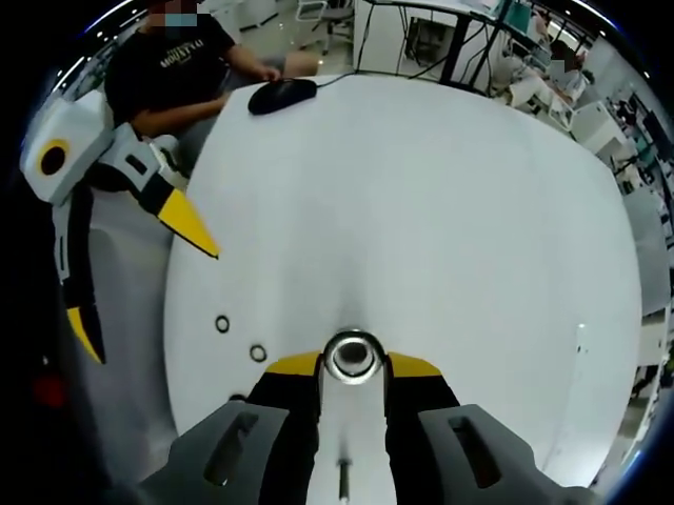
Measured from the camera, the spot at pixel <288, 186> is 23.8 cm away.
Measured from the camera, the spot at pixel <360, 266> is 21.4 cm away.
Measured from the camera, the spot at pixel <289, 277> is 21.2 cm away.
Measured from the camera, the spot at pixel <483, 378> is 18.1 cm away.
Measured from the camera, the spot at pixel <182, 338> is 19.6 cm away.
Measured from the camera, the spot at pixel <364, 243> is 22.0 cm away.
